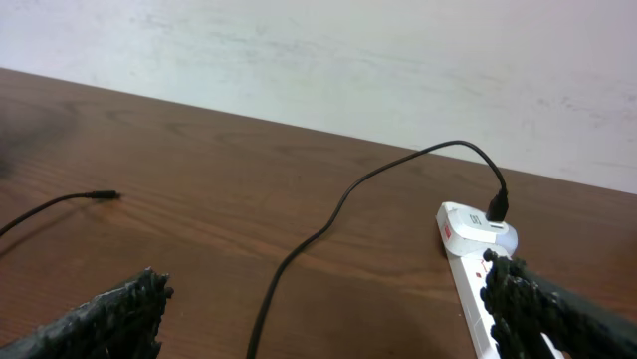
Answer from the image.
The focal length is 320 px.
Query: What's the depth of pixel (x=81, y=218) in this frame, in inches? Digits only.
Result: 13.3
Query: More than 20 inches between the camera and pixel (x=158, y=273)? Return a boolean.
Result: false
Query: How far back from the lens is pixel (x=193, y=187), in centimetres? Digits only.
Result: 41.3
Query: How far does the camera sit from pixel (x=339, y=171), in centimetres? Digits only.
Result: 50.3
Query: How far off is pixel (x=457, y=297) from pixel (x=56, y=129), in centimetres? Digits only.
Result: 60.0
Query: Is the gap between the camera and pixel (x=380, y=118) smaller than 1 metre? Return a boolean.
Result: true
